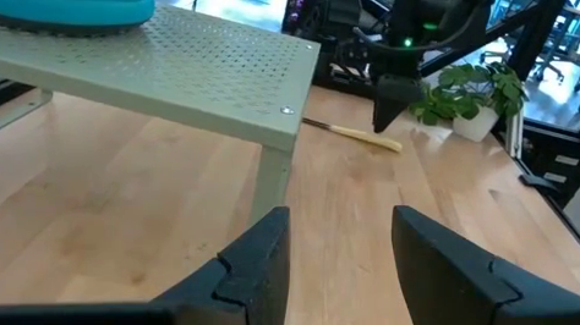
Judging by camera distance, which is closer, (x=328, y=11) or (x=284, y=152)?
(x=284, y=152)

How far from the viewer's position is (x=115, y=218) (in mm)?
352

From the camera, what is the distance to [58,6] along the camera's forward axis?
0.26 m

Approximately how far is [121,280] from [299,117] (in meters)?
0.18

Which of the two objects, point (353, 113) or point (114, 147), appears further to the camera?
point (353, 113)

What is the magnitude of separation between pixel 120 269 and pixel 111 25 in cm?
18.2

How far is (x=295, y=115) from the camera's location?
0.25 meters

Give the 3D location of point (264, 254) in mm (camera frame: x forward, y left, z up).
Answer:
(76, 5, -18)

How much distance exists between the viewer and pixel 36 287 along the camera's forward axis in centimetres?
27.9

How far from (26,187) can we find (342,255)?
292 mm

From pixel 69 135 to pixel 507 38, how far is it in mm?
728

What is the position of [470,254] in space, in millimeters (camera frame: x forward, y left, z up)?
(75, -35, -18)

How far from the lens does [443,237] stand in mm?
83

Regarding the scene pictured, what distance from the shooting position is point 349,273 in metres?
0.35

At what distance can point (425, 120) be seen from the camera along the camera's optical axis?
69.3 centimetres

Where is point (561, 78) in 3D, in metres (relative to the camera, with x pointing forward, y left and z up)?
(4.170, -2.965, 0.916)

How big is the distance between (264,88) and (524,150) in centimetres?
70.7

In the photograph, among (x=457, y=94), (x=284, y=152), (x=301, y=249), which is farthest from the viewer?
(x=457, y=94)

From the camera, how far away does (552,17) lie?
0.66 m

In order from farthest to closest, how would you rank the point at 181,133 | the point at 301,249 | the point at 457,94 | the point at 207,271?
1. the point at 457,94
2. the point at 181,133
3. the point at 301,249
4. the point at 207,271

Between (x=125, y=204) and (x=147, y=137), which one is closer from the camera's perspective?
(x=125, y=204)

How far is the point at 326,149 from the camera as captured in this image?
54.6 centimetres

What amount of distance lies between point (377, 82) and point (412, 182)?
14.1 centimetres
